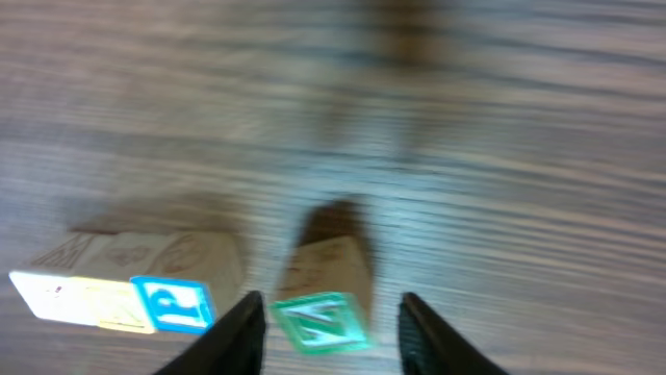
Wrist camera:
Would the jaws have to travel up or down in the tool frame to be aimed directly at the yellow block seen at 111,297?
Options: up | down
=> down
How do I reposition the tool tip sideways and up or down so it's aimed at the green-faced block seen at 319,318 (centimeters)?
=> 0.3 cm to the left; 1.4 cm down
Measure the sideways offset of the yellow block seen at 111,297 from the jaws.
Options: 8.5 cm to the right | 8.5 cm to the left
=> 8.5 cm to the left
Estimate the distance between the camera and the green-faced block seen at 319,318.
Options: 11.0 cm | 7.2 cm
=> 11.0 cm
